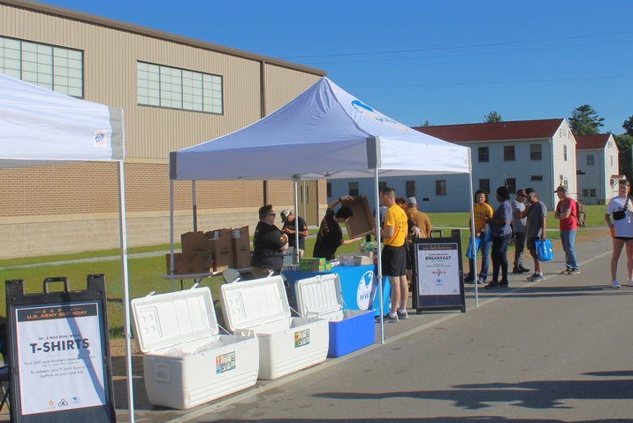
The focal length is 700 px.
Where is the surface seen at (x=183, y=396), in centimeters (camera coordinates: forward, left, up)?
(614, 115, -160)

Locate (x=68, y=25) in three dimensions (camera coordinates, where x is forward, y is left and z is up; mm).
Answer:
(23213, 8180, 6153)

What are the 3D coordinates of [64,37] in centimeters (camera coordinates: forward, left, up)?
(2311, 825, 571)

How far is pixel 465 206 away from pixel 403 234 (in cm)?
4866

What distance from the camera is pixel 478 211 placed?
1327cm

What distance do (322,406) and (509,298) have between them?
21.7 ft

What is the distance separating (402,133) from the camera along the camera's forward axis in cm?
992

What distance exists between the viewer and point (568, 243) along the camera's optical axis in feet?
46.0

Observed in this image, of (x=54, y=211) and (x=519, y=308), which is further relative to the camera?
(x=54, y=211)

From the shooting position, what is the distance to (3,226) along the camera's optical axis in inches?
854

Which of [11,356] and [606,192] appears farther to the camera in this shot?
[606,192]

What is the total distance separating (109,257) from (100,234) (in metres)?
2.76

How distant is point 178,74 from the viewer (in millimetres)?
27376

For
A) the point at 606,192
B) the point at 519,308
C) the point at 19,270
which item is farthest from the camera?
the point at 606,192

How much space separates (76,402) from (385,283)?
6.23m

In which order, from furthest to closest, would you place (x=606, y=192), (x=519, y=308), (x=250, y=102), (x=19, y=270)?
(x=606, y=192), (x=250, y=102), (x=19, y=270), (x=519, y=308)

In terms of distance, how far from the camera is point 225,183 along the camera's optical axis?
1164 inches

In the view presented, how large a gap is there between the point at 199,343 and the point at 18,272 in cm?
1149

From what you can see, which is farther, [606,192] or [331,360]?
[606,192]

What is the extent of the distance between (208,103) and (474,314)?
20.4m

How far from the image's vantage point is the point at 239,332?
7.26 meters

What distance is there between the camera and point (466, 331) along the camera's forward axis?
9.16 metres

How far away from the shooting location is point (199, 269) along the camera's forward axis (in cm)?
1125
